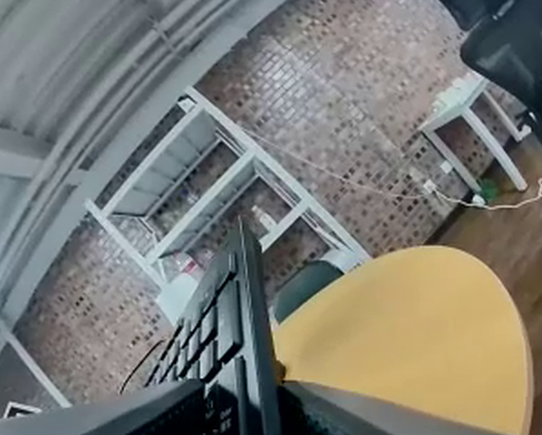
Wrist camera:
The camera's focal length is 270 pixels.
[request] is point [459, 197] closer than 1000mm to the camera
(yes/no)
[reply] no
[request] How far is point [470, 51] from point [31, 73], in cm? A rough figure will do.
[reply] 250cm
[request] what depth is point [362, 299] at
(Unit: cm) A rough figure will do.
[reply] 69cm
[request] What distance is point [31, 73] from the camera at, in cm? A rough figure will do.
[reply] 144cm
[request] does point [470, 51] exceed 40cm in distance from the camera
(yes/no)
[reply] yes
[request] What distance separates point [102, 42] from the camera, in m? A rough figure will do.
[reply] 1.78m
